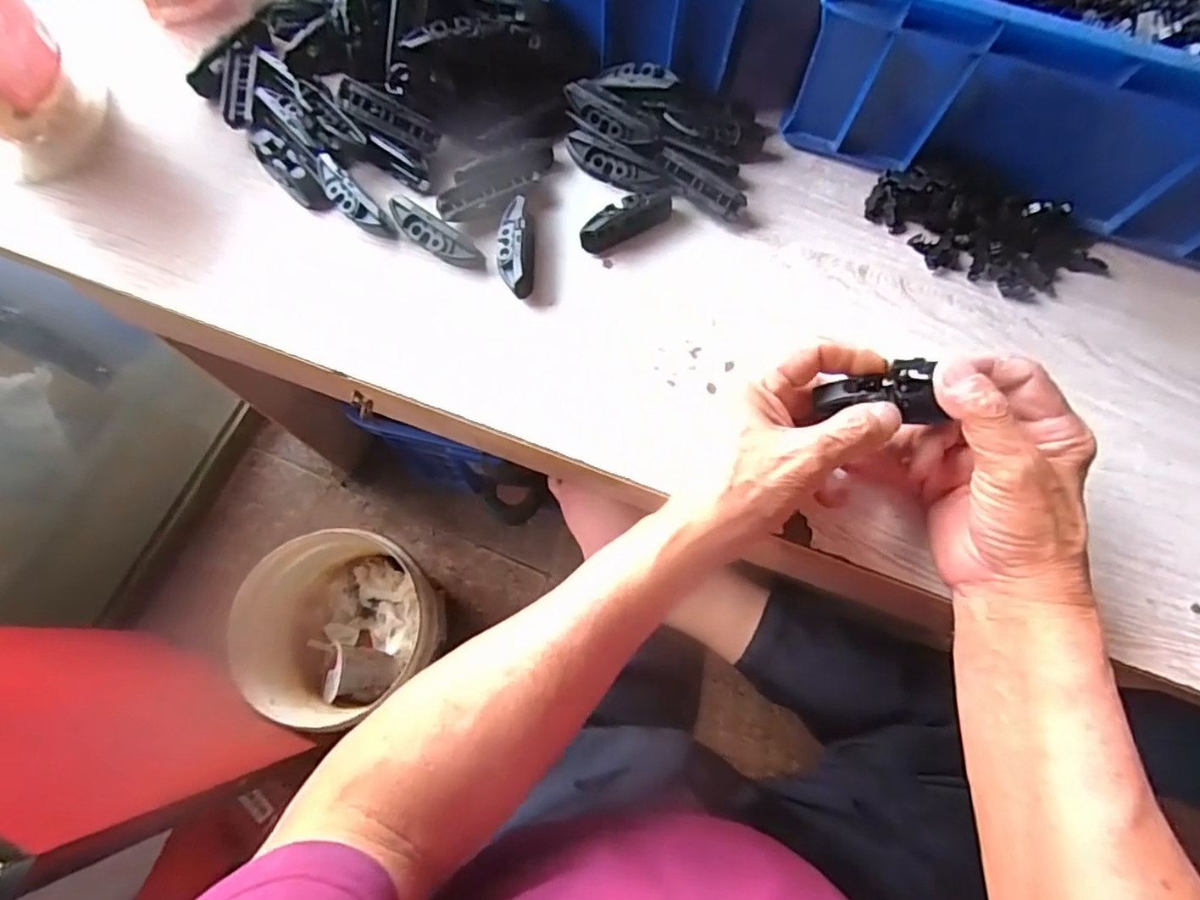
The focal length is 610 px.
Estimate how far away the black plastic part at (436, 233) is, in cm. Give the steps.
Edges: (388, 206), (485, 268)
Physical size ≈ 7.6 cm
Apparent size = √((485 − 388)² + (268 − 206)²) = 115 px
Distance from the camera = focal length × physical size ÷ apparent size = 610 × 7.6 ÷ 115 = 40.3 cm
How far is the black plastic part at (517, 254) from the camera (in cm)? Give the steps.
Edges: (517, 195), (517, 298)
Physical size ≈ 6.8 cm
Apparent size = 298 − 195 = 103 px
Distance from the camera = focal length × physical size ÷ apparent size = 610 × 6.8 ÷ 103 = 40.3 cm
